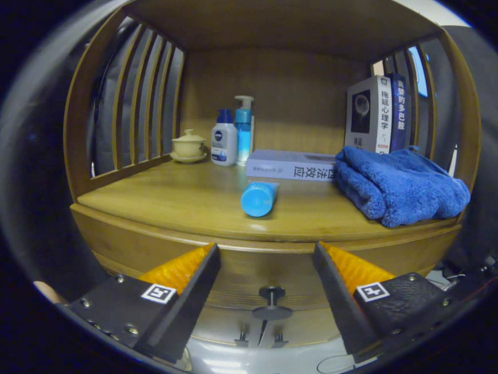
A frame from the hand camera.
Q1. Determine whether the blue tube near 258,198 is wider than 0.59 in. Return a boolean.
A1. true

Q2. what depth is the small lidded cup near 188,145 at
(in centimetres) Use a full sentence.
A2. The distance from the camera to the small lidded cup near 188,145 is 38.3 cm.

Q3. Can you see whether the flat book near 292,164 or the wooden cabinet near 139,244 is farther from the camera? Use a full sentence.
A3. Comparing the wooden cabinet near 139,244 and the flat book near 292,164, the more distant object is the flat book.

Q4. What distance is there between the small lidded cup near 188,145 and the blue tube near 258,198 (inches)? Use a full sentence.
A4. The Euclidean distance from the small lidded cup near 188,145 to the blue tube near 258,198 measures 11.3 in.

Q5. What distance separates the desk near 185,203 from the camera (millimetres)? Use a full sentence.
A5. The desk near 185,203 has a depth from the camera of 203 mm.

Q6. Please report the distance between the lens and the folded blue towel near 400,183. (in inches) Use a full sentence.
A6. Along the camera's viewing axis, the folded blue towel near 400,183 is 6.3 in out.

